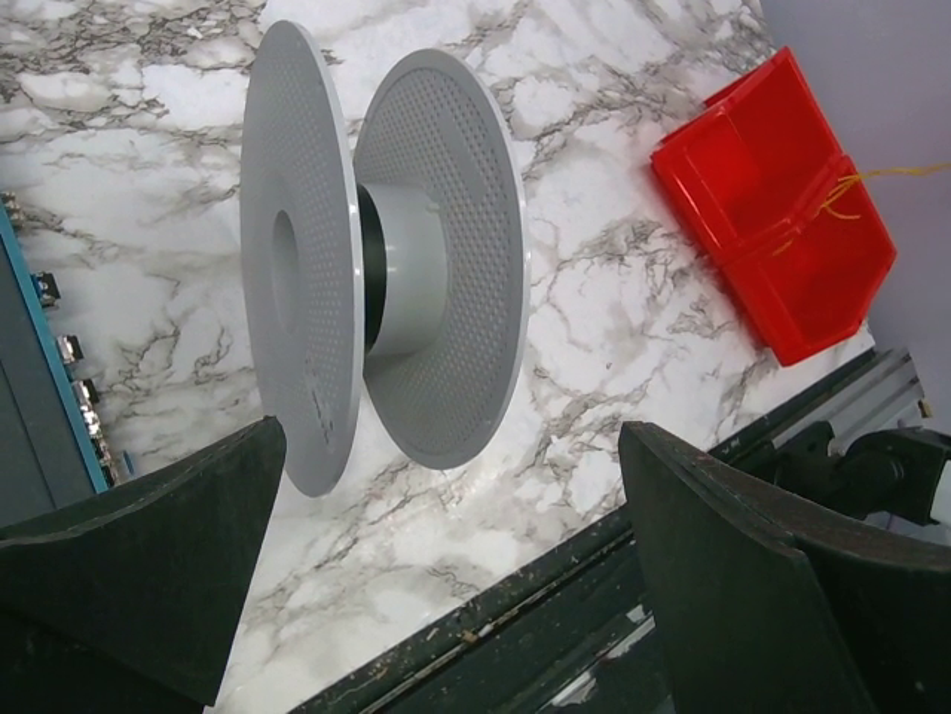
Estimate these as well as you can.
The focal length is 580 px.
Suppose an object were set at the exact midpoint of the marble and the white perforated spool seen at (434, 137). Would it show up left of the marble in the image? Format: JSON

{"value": "no"}

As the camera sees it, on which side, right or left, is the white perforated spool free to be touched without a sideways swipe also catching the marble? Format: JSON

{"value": "right"}

